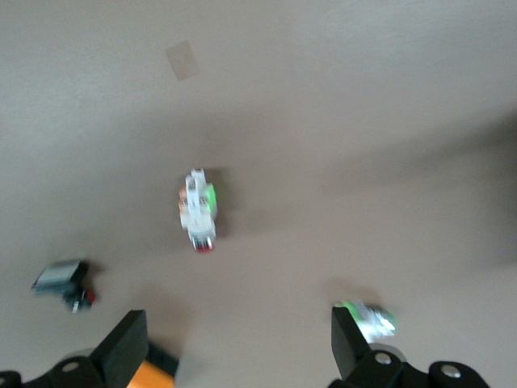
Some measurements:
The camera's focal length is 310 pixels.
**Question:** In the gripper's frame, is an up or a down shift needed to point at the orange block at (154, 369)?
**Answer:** down

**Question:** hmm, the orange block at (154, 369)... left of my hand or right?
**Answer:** left

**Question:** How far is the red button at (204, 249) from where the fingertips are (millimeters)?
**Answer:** approximately 170 millimeters

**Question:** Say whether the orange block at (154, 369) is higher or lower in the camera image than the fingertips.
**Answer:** lower

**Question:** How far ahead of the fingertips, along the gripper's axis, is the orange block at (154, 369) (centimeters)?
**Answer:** approximately 21.3 centimeters

